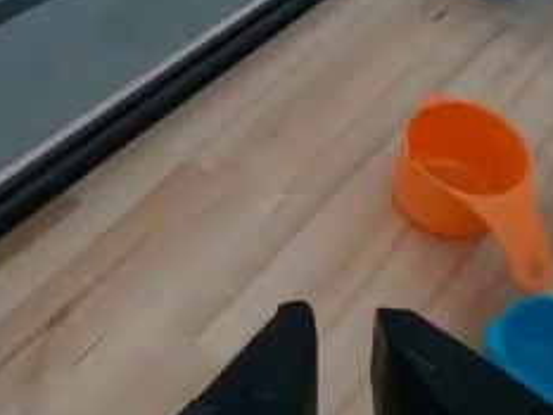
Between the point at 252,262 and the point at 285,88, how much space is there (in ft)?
0.537

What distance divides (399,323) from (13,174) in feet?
1.380

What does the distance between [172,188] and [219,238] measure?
0.050 metres

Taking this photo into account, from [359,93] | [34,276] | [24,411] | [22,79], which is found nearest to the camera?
[24,411]

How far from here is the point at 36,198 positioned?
47.9 centimetres

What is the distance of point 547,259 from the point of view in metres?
0.462

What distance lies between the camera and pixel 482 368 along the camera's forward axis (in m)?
0.084

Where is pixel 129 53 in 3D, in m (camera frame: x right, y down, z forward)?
(-0.346, -0.364, 1.817)

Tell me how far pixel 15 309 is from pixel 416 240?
254mm

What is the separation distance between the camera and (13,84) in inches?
66.98

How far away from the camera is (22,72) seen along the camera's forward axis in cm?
172.7

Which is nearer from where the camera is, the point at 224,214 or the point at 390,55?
the point at 224,214

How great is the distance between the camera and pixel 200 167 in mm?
522

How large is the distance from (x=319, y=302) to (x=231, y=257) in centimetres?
6.2

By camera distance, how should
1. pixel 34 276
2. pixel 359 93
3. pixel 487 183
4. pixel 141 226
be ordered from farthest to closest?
pixel 359 93, pixel 487 183, pixel 141 226, pixel 34 276

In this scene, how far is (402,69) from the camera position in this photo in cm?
61.9

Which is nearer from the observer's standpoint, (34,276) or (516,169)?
(34,276)

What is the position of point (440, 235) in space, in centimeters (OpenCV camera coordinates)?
(11.0, 1.9, 51.3)

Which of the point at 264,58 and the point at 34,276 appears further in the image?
the point at 264,58

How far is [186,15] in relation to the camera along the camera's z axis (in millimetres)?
1938

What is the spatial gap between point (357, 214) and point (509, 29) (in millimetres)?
270

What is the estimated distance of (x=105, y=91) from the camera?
172.2 centimetres

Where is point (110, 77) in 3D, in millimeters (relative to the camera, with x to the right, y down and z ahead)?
(-377, -297, 1753)
